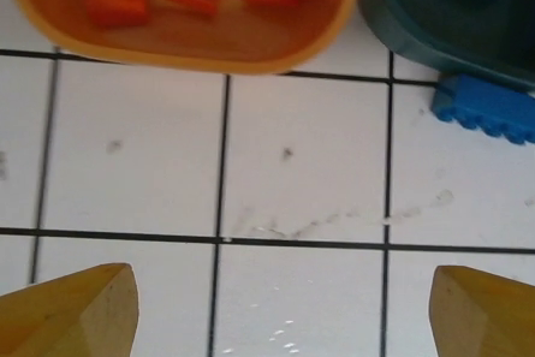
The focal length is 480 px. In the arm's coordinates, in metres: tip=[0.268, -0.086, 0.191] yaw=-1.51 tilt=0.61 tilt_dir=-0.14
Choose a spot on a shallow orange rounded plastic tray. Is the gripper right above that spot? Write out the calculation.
Shallow orange rounded plastic tray: at (45, 4)
Where the gripper would land: (237, 215)
Gap right in the picture ≈ -0.095 m
Gap up in the picture ≈ 0.104 m
Picture right, in the arm's axes = (cos(yaw), sin(yaw)) = (cos(-1.51), sin(-1.51)) = (0.061, -0.998)
Picture up, in the arm's axes = (-sin(yaw), cos(yaw)) = (0.998, 0.061)
Move = gap right × picture right + gap up × picture up = -0.095 × (0.061, -0.998) + 0.104 × (0.998, 0.061) = (0.098, 0.101) m
New position = tip + move = (0.268, -0.086) + (0.098, 0.101) = (0.366, 0.015) m
Distance to move = √(0.098² + 0.101²) = 0.141 m
Lined up (within 0.02 m)? 0.141 ≥ 0.02, so no
